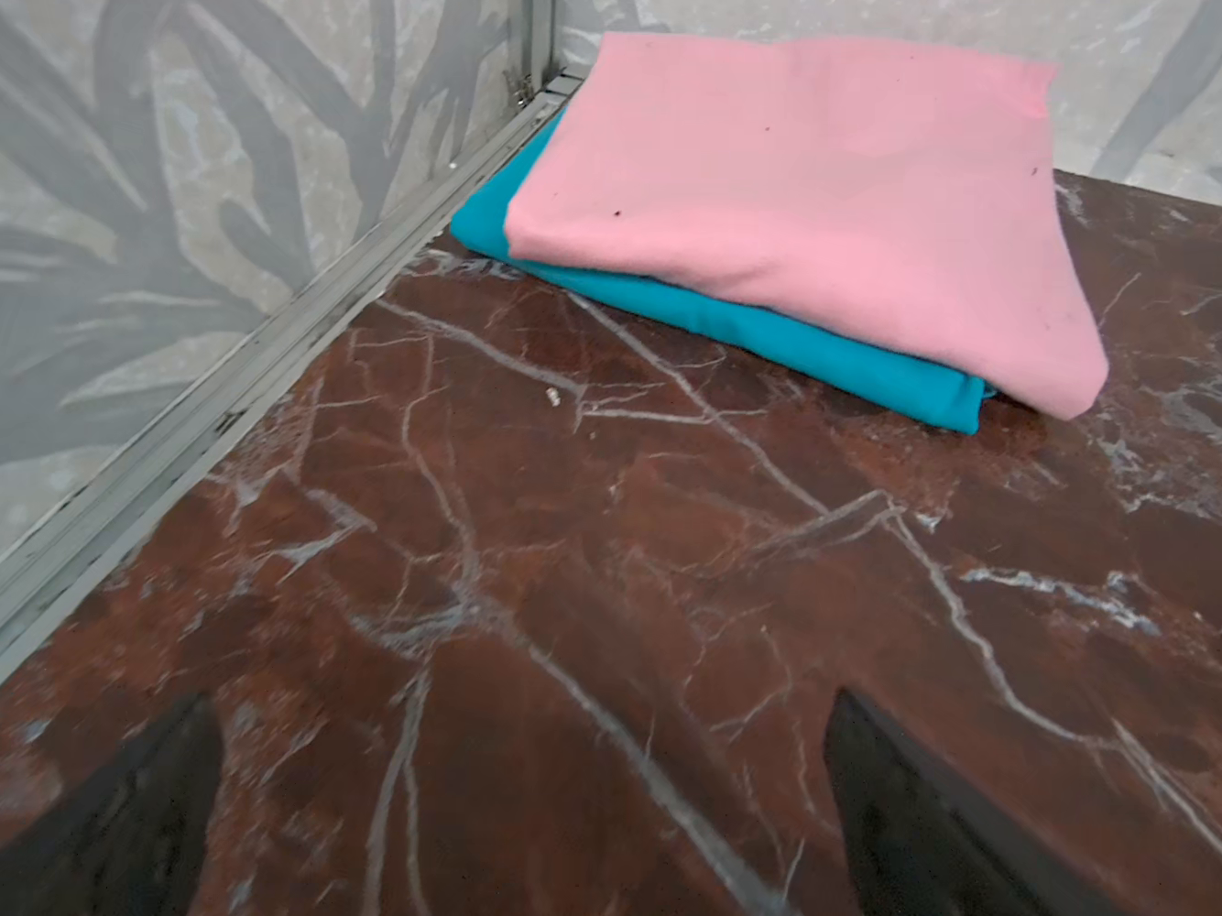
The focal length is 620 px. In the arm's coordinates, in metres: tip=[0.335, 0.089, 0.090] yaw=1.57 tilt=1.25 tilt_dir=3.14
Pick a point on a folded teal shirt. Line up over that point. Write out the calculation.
Folded teal shirt: pixel (768, 328)
Spot straight below the gripper: (509, 849)
Gap right in the picture ≈ 0.105 m
Gap up in the picture ≈ 0.161 m
Picture right, in the arm's axes = (cos(yaw), sin(yaw)) = (cos(1.57), sin(1.57)) = (0.001, 1.000)
Picture up, in the arm's axes = (-sin(yaw), cos(yaw)) = (-1.000, 0.001)
Move = gap right × picture right + gap up × picture up = 0.105 × (0.001, 1.000) + 0.161 × (-1.000, 0.001) = (-0.161, 0.105) m
New position = tip + move = (0.335, 0.089) + (-0.161, 0.105) = (0.174, 0.194) m
Length of the move = √((-0.161)² + 0.105²) = 0.192 m
Lined up to begin with (within 0.02 m)? 0.192 ≥ 0.02, so no
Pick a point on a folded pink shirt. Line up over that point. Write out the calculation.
Folded pink shirt: pixel (806, 209)
Spot straight below the gripper: (509, 849)
Gap right in the picture ≈ 0.118 m
Gap up in the picture ≈ 0.189 m
Picture right, in the arm's axes = (cos(yaw), sin(yaw)) = (cos(1.57), sin(1.57)) = (0.001, 1.000)
Picture up, in the arm's axes = (-sin(yaw), cos(yaw)) = (-1.000, 0.001)
Move = gap right × picture right + gap up × picture up = 0.118 × (0.001, 1.000) + 0.189 × (-1.000, 0.001) = (-0.189, 0.118) m
New position = tip + move = (0.335, 0.089) + (-0.189, 0.118) = (0.146, 0.207) m
Length of the move = √((-0.189)² + 0.118²) = 0.223 m
Lined up to begin with (within 0.02 m)? 0.223 ≥ 0.02, so no
